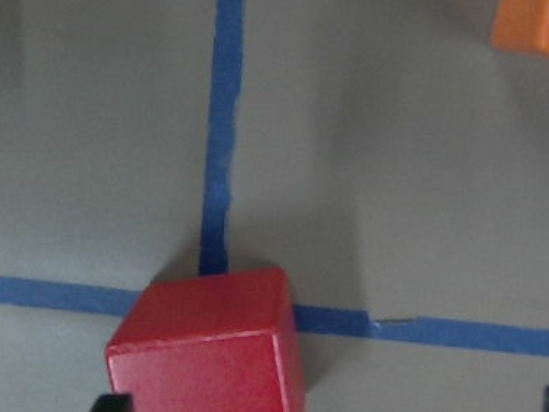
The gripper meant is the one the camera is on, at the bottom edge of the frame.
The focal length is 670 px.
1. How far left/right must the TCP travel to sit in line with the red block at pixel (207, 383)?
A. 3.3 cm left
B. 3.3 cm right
A. 3.3 cm left
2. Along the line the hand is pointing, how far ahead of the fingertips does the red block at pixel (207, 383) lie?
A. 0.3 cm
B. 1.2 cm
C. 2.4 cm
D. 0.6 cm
C. 2.4 cm
